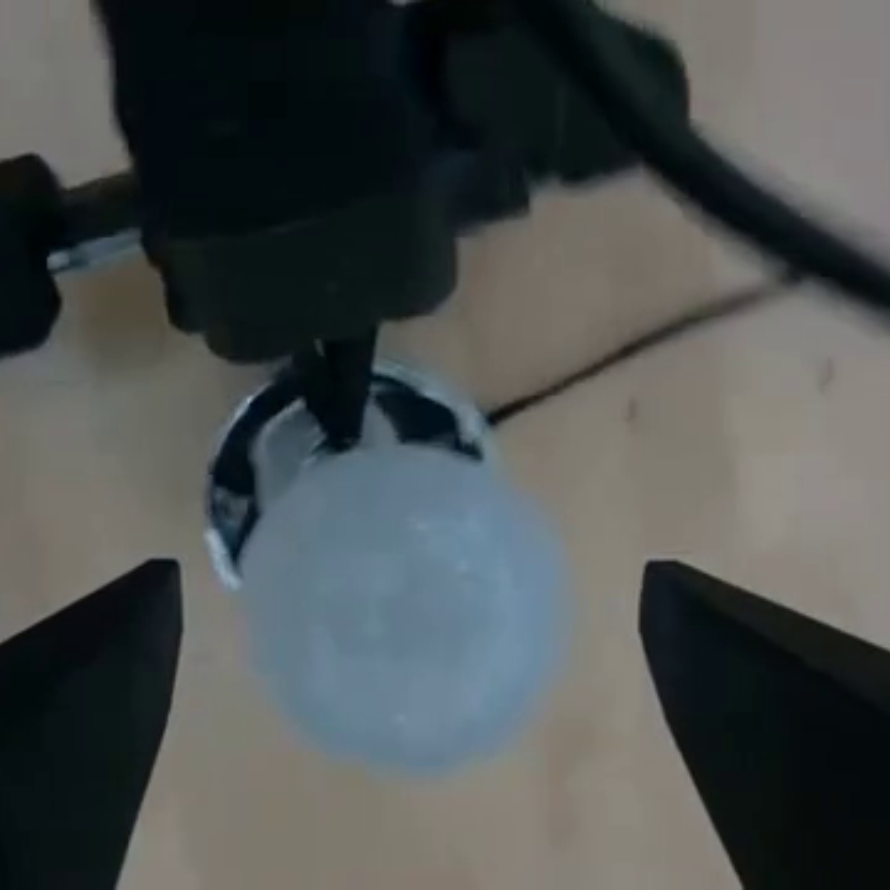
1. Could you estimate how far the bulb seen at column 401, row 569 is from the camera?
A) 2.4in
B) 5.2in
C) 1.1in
B
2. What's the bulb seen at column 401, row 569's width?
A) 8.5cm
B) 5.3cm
B
